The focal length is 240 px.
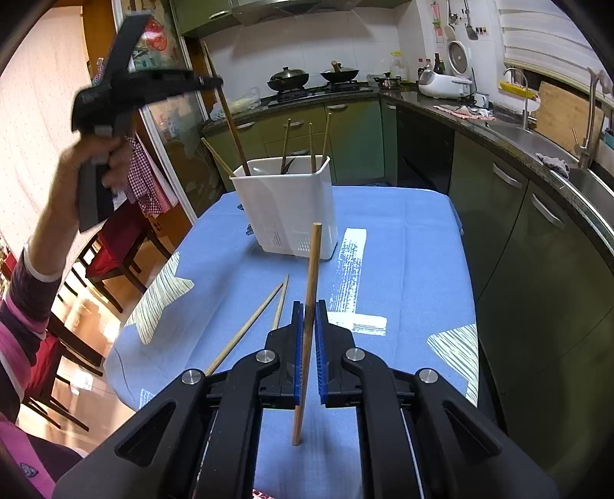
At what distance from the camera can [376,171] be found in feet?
5.793

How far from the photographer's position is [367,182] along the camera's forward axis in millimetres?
1840

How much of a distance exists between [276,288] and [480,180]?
765mm

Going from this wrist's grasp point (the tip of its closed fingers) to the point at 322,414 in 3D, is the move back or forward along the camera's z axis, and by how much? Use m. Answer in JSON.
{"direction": "forward", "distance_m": 0.090}

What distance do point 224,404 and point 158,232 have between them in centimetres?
191.4

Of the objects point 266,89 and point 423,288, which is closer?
point 423,288

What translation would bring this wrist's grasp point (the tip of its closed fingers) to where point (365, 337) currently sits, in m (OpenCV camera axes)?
(0.075, 0.070, 0.149)

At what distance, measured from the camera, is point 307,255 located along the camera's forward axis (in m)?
0.397

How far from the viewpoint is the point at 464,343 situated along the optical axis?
0.234 meters

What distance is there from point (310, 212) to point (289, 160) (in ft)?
0.294

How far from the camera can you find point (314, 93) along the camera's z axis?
1434 millimetres

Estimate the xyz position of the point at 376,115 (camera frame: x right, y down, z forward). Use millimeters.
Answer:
(508, -979, 1425)

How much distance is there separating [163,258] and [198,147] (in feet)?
3.131

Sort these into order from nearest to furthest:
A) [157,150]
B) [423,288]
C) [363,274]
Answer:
[423,288]
[363,274]
[157,150]

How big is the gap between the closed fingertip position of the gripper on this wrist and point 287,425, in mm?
182

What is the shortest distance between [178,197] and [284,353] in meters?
1.331

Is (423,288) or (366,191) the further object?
(366,191)

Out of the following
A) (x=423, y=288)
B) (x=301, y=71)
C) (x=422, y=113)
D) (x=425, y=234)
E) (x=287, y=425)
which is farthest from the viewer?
(x=301, y=71)

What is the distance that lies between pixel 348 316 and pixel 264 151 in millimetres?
1574

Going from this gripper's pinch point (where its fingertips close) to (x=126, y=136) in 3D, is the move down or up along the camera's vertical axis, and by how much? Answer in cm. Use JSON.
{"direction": "up", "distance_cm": 14.9}

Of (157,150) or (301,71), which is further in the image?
(301,71)

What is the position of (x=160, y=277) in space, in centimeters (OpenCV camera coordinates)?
(-31.2, 5.2, 44.2)

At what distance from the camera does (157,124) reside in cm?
94.2

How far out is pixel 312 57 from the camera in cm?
150.4

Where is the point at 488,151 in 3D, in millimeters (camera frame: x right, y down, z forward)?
(585, -324, 532)

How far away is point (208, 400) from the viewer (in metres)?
0.061

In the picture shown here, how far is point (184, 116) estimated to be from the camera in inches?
48.46
